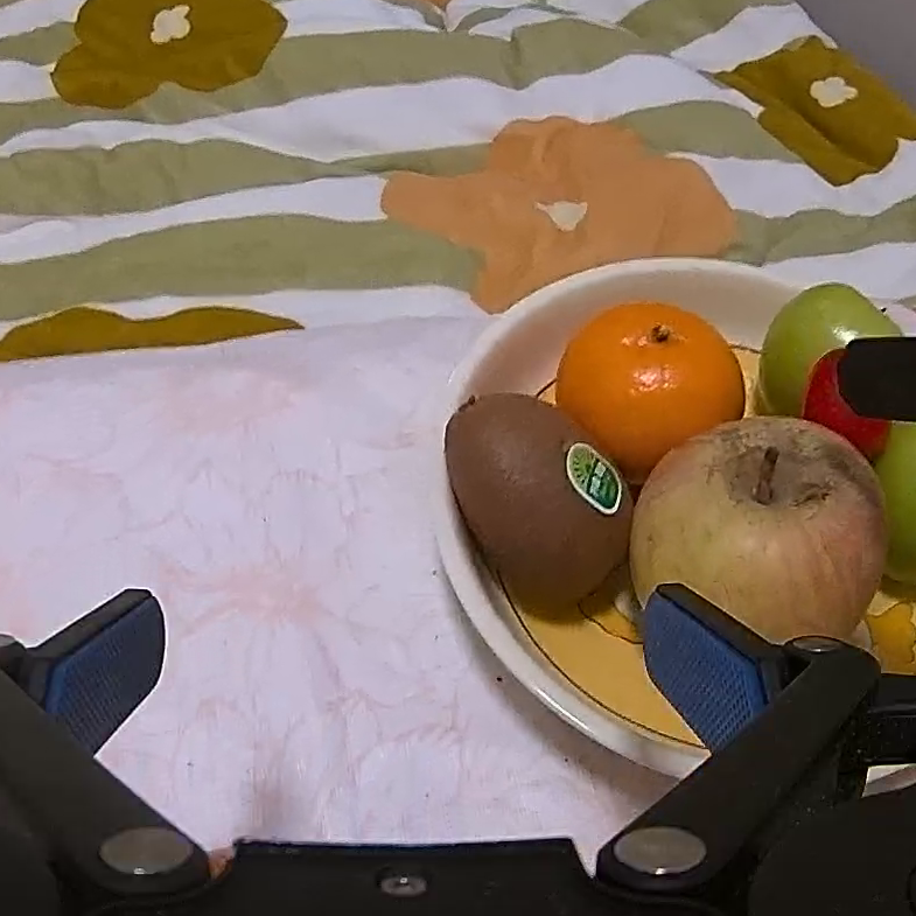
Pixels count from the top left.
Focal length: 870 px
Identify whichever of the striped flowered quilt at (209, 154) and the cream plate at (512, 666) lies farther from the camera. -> The striped flowered quilt
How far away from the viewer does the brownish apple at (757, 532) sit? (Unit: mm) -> 196 mm
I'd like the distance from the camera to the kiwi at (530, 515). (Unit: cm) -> 23.1 cm
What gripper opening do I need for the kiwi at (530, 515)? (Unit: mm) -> 43 mm
